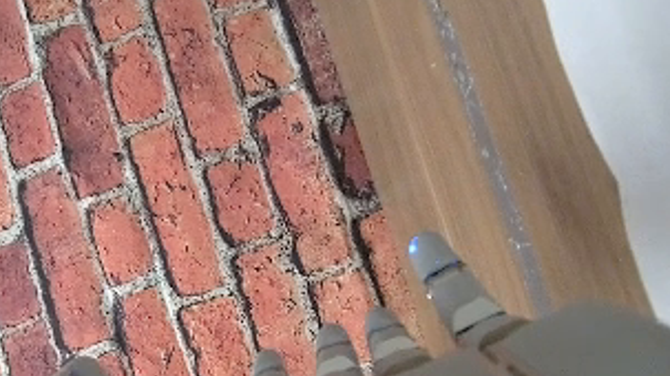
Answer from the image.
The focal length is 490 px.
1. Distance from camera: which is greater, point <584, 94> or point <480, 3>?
point <480, 3>
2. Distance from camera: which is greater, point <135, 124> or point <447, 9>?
point <135, 124>
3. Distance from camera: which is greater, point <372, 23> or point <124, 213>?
point <124, 213>
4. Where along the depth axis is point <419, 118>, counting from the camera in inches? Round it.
14
